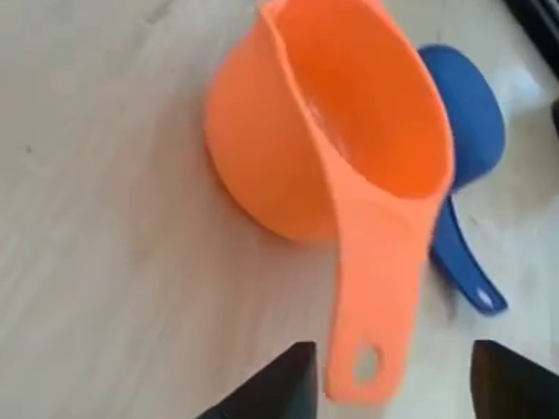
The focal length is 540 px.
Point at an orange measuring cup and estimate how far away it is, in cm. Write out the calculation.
Position in the image: (347, 171)
Opposite edges: (264, 3), (415, 311)
Span in the image = √((415 − 264)² + (311 − 3)²) = 343 px
Actual span ≈ 9.4 cm
Depth = focal length × actual span ÷ span in the image = 540 × 9.4 ÷ 343 = 14.8 cm
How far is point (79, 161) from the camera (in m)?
0.146
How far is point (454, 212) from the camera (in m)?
0.281
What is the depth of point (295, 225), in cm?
17.4
